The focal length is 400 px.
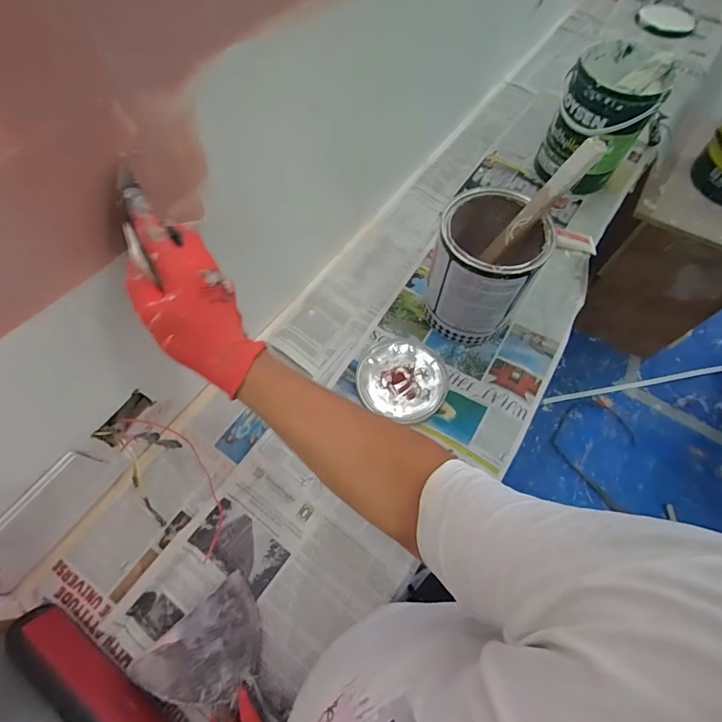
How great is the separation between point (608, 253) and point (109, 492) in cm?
159.4

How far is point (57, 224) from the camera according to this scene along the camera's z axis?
13.55 inches

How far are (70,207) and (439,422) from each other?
541 millimetres

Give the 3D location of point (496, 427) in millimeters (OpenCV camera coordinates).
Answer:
(217, 107, 649)

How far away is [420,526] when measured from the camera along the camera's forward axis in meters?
0.34

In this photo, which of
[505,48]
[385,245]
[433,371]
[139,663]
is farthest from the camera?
[505,48]

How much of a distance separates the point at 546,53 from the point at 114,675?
5.493 feet

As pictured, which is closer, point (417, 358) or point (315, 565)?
point (315, 565)

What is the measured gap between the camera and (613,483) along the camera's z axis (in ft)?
4.82

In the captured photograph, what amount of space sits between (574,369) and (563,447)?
354 millimetres

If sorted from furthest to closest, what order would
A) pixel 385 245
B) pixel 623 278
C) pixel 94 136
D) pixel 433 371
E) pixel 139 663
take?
pixel 623 278 > pixel 385 245 > pixel 433 371 > pixel 139 663 > pixel 94 136

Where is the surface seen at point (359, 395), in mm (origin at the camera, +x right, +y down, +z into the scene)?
(-3, 58, 683)

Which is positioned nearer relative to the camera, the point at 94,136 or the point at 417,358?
the point at 94,136

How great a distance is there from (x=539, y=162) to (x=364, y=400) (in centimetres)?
68.7

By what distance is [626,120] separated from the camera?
2.474 ft

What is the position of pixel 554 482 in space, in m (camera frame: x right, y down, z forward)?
(0.698, 0.438, 1.456)

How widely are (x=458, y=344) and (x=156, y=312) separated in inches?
20.43

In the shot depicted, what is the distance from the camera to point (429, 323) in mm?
743

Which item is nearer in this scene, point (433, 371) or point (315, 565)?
point (315, 565)

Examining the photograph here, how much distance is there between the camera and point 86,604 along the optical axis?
55.1cm

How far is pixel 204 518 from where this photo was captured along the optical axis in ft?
1.92

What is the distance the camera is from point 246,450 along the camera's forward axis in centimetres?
64.2

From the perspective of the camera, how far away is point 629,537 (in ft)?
0.67
